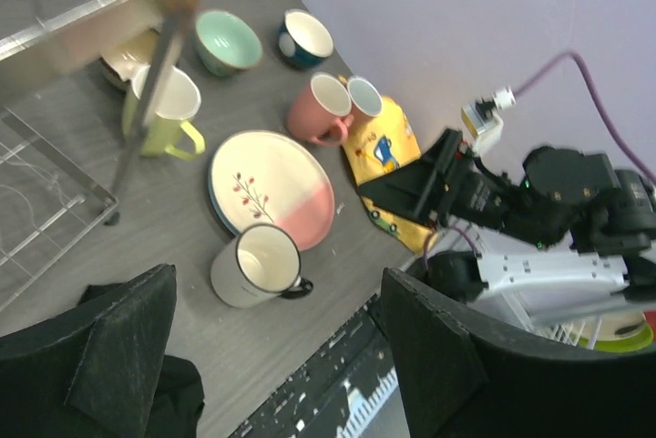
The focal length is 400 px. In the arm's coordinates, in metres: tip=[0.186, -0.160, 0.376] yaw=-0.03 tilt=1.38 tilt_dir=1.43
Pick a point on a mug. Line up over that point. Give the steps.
Mug: at (260, 255)
Spot straight below the gripper: (117, 370)
Offset right in the picture ~ 0.143 m
Offset up in the picture ~ 0.146 m
Picture right, in the arm's axes = (cos(yaw), sin(yaw)) = (cos(-0.03), sin(-0.03)) = (1.000, -0.030)
Picture up, in the arm's axes = (-sin(yaw), cos(yaw)) = (0.030, 1.000)
Move = offset right * picture right + offset up * picture up = 0.143 * (1.000, -0.030) + 0.146 * (0.030, 1.000) = (0.147, 0.142) m
New position = tip + move = (0.186, -0.160) + (0.147, 0.142) = (0.333, -0.018) m
Length of the move = sqrt(0.147**2 + 0.142**2) = 0.204 m
Lined up already (within 0.02 m)? 0.204 >= 0.02, so no
